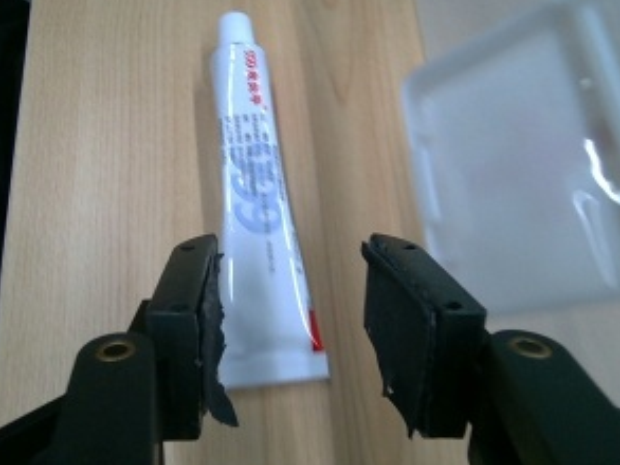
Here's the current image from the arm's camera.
The camera sees the spot at pixel column 403, row 294 at a depth of 0.08m.
Looking through the camera, the spot at pixel column 293, row 184 is about 0.17m away.
The range from the camera to the spot at pixel column 250, row 182 is 0.15m.
Between the spot at pixel column 494, row 110 and the spot at pixel column 147, row 85, the one that lies farther from the camera is the spot at pixel column 147, row 85.
The z-distance from the camera to the spot at pixel column 274, row 208 is 0.15m.
From the viewpoint of this photo, the spot at pixel column 60, row 362 is 0.14m away.
